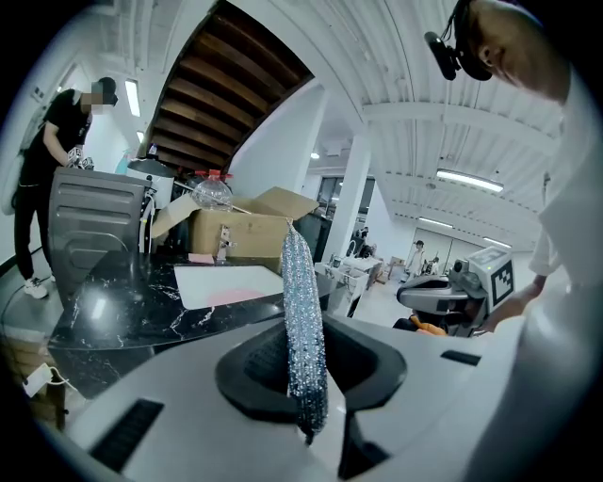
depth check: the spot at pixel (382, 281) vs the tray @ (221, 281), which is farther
the spot at pixel (382, 281)

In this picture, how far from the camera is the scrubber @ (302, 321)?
7.7cm

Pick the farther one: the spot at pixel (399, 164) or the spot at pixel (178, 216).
the spot at pixel (399, 164)

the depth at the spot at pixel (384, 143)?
196.2cm

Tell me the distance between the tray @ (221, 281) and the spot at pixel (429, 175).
365.9cm

